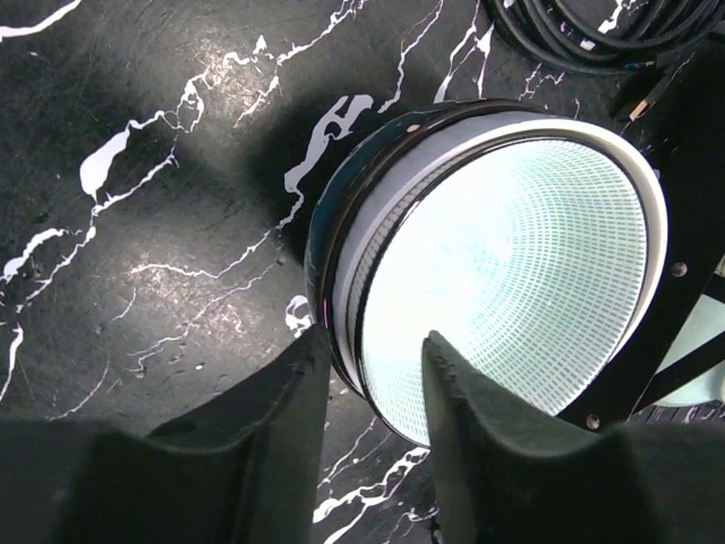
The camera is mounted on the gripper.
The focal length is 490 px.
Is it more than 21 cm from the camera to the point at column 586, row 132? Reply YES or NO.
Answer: NO
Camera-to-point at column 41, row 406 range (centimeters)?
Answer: 19.9
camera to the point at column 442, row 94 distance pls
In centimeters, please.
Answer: 21.9
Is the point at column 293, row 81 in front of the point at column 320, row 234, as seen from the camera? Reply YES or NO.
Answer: NO
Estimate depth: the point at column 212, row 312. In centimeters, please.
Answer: 21.4
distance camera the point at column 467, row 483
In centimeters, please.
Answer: 7.6
